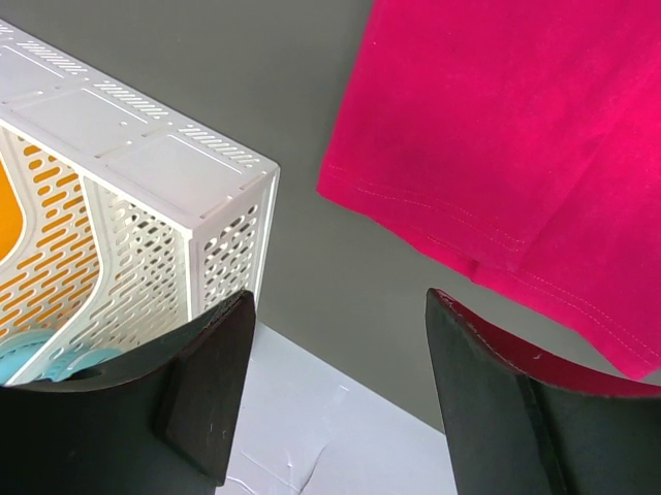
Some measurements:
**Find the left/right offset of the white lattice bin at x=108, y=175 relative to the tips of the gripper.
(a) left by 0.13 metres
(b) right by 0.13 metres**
(a)

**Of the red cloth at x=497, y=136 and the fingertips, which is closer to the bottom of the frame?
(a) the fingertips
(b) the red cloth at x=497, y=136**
(a)

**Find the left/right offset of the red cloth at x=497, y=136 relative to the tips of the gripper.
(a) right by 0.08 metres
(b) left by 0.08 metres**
(a)

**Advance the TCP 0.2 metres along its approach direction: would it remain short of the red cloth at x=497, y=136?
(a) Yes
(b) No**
(b)

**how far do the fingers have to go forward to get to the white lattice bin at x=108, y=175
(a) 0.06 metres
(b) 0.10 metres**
(b)

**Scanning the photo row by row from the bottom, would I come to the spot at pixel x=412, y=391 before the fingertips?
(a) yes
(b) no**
(a)

